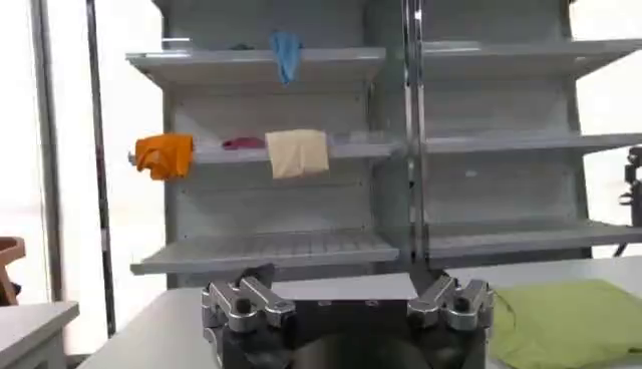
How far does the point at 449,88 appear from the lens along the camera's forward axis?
1.542 meters

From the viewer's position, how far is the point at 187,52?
3.664 feet

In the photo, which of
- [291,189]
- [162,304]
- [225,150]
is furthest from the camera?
[291,189]

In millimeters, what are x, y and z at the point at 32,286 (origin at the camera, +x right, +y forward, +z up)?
(-1449, 1646, -488)

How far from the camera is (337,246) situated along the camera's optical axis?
122.3 cm

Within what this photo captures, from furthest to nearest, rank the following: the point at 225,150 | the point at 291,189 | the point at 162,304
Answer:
the point at 291,189, the point at 225,150, the point at 162,304

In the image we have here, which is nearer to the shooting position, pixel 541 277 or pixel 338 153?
pixel 541 277

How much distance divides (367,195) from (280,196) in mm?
388

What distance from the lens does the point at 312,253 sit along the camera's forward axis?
1147 mm

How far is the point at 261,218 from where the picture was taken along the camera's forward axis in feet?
4.771

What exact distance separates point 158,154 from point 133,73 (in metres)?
0.784

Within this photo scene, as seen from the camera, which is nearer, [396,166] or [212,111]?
[396,166]

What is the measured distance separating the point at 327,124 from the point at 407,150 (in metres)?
0.579

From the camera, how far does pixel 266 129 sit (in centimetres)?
149.6

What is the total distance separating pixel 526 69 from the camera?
1369 mm

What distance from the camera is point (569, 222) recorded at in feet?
4.700

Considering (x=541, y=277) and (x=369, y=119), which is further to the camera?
(x=369, y=119)

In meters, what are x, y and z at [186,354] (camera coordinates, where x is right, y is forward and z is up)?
(-0.164, 0.398, -0.200)

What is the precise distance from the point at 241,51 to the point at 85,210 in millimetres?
1202

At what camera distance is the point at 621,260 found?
27.29 inches

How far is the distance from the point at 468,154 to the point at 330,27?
876 millimetres

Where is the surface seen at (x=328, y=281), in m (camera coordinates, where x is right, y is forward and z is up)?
(0.013, 0.640, -0.179)

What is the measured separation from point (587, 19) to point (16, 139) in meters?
2.878
